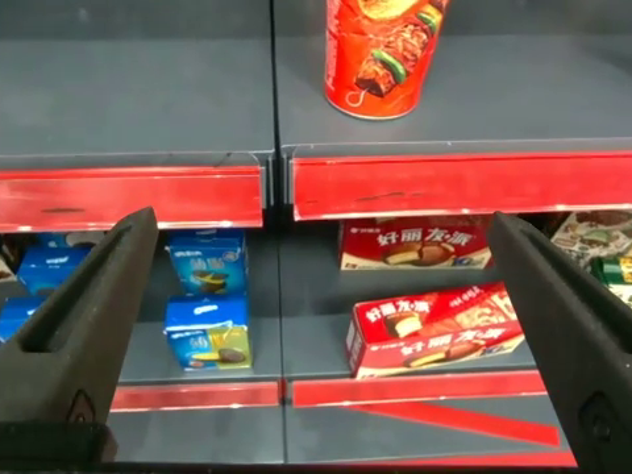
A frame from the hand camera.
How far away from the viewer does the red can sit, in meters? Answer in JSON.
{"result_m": 0.255}
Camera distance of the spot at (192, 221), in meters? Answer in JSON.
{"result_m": 0.277}
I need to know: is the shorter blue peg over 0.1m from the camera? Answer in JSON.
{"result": null}
